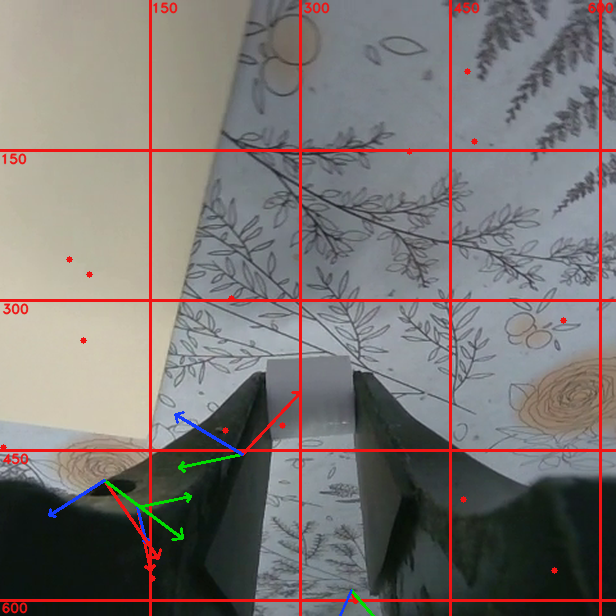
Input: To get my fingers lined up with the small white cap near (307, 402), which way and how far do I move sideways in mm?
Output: Left 1 mm.
